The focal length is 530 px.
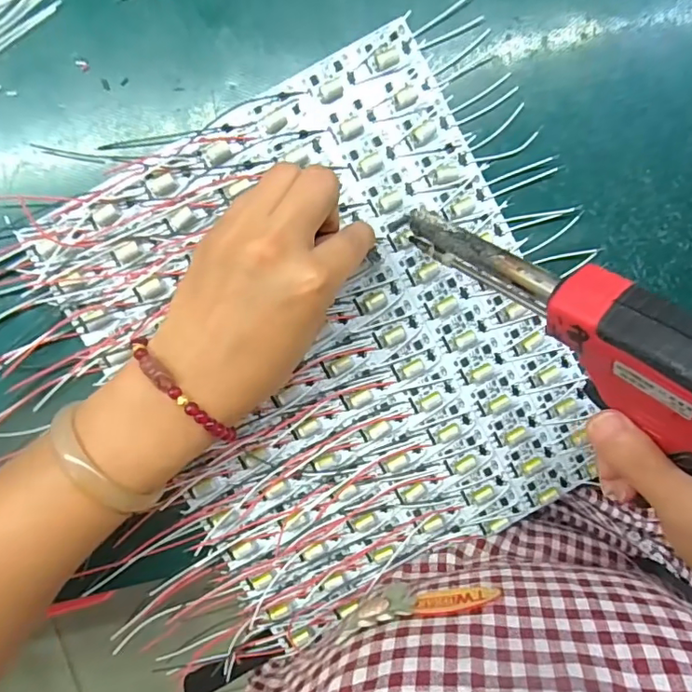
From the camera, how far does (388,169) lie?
0.993ft

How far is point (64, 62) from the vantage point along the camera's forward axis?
0.296 m

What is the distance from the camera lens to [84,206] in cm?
29.7

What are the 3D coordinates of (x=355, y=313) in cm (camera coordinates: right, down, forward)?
(0.6, -1.9, 31.0)

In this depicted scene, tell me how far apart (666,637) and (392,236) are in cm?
23.2

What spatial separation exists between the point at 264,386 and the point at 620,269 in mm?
225

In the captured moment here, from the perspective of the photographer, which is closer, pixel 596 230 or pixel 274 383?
pixel 274 383

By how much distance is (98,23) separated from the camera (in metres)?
0.296

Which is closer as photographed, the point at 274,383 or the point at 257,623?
the point at 274,383

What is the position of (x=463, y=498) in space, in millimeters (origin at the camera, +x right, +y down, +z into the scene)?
(73, 95, 320)

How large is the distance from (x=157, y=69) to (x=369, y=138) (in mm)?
119

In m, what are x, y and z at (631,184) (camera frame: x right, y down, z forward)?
(0.171, -0.096, 0.306)

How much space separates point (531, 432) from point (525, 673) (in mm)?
154

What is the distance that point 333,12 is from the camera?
0.294 m

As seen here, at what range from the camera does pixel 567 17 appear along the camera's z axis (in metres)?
0.295

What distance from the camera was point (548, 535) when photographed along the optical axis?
31.9 centimetres

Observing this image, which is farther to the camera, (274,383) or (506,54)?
(506,54)

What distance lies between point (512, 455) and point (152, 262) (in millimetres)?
242

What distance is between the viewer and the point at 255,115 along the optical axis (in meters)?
0.299

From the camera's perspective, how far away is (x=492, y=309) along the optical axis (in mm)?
311

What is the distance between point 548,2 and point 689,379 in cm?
23.7
